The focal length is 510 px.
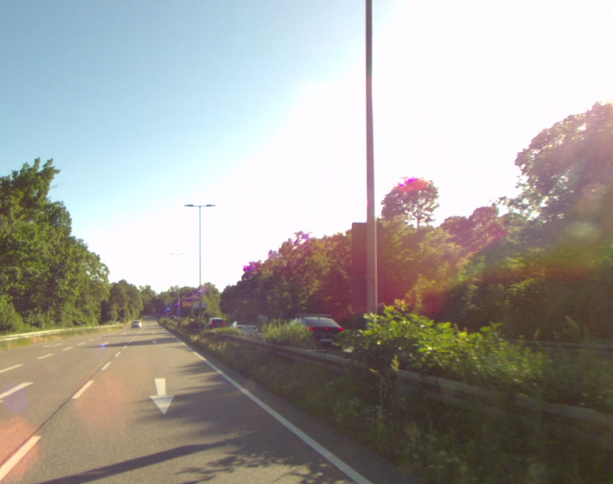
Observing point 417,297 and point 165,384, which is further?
point 417,297

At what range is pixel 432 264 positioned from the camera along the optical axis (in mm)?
43192

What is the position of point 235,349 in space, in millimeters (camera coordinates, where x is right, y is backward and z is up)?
(-2617, -18501, -3891)

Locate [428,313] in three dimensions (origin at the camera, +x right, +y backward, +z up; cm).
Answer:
(675, -3374, -442)

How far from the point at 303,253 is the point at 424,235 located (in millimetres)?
33143

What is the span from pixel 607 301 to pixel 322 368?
61.9 feet

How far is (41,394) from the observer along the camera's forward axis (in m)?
10.0

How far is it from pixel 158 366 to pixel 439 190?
2130 inches

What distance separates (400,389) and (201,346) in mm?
19013

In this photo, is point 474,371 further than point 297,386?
No

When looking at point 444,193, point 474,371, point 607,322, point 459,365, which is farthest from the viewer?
point 444,193

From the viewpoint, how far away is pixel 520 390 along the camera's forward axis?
535cm

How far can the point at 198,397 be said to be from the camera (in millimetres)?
9958

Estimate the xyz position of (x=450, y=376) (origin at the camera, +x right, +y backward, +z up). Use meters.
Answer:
(1.63, -6.76, -1.65)

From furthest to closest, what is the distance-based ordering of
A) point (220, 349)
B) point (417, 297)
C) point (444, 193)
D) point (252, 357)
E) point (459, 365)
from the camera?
point (444, 193)
point (417, 297)
point (220, 349)
point (252, 357)
point (459, 365)

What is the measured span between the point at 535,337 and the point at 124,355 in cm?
1621

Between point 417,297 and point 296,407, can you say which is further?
point 417,297

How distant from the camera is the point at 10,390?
10458 millimetres

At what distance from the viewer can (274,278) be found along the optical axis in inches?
2803

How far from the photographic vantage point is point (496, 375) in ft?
19.6

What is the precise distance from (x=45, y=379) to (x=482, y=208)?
254ft

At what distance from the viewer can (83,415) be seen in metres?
7.90

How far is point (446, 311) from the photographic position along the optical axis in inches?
1289
